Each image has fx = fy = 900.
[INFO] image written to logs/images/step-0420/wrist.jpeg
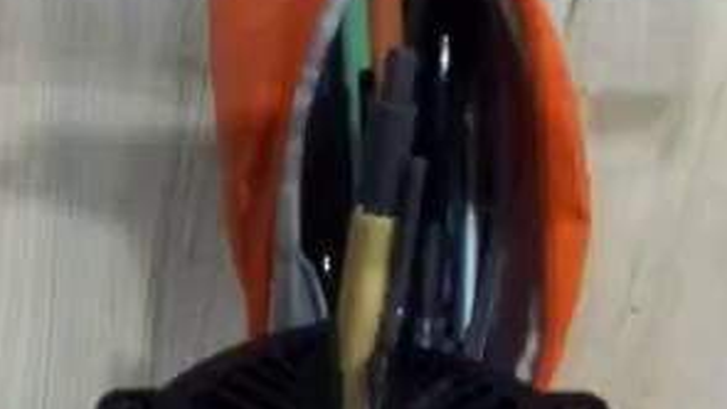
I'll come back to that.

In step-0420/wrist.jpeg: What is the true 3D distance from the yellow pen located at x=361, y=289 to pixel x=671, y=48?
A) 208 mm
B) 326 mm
A)
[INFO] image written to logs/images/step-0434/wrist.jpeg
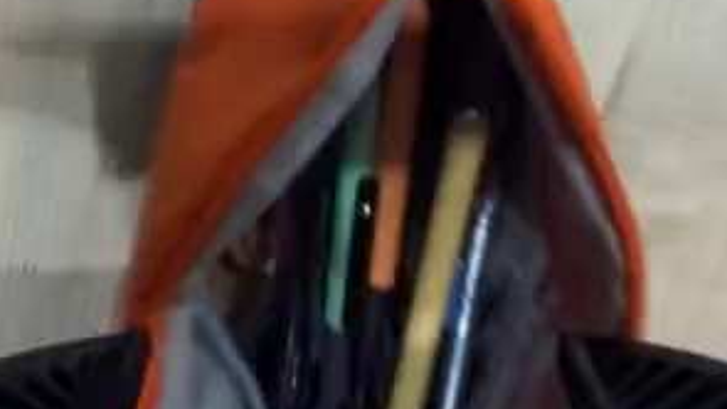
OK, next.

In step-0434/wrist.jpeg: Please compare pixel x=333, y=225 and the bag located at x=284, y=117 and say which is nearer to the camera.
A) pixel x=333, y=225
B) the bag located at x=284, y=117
B)
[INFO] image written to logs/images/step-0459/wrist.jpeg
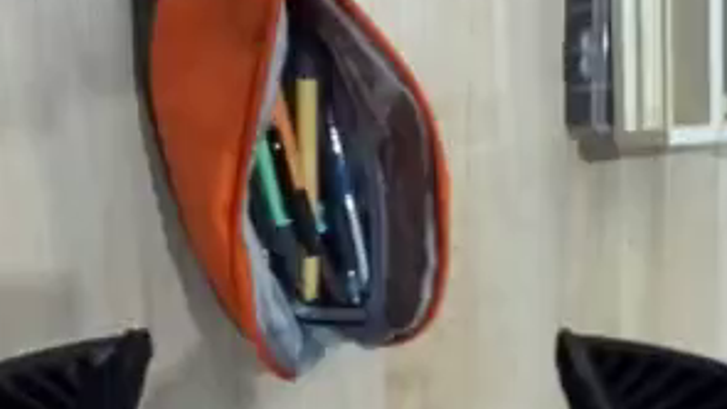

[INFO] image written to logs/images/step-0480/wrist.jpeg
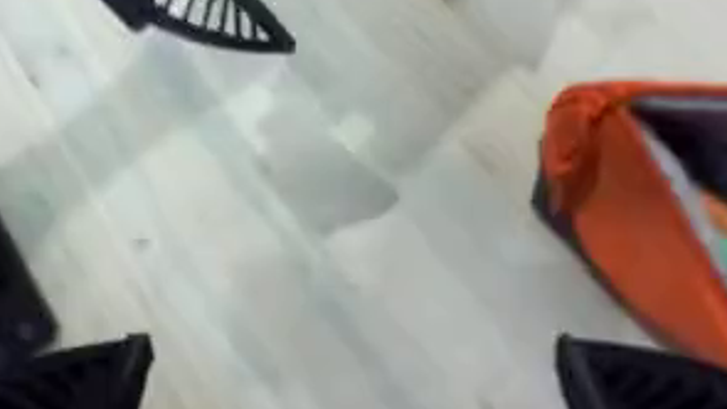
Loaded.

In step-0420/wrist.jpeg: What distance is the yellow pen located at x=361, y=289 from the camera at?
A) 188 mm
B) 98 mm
A)
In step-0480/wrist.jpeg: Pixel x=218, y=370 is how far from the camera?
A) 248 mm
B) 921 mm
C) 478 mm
C)
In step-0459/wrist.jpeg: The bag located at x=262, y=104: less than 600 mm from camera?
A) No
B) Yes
B)
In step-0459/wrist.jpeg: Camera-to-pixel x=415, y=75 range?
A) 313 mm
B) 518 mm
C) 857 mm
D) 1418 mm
B)
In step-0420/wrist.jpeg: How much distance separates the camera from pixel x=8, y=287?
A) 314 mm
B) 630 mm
A)
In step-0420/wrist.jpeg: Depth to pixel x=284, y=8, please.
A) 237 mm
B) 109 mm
A)
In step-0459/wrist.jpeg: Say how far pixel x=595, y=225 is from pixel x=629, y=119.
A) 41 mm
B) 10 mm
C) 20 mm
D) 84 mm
D)
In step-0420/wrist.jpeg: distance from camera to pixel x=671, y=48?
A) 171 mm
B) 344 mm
B)
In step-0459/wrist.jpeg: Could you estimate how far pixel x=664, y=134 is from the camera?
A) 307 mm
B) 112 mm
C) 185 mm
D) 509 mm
D)
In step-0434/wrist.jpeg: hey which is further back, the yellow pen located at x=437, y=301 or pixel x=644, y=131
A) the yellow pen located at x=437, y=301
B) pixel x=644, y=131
B)
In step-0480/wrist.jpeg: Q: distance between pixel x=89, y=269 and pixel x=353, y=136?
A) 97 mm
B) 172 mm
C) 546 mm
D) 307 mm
B)
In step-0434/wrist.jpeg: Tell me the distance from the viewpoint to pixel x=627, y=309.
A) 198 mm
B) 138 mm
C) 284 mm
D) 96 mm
A)
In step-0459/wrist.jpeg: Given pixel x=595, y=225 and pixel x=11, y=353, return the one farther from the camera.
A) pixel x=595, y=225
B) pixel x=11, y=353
A)
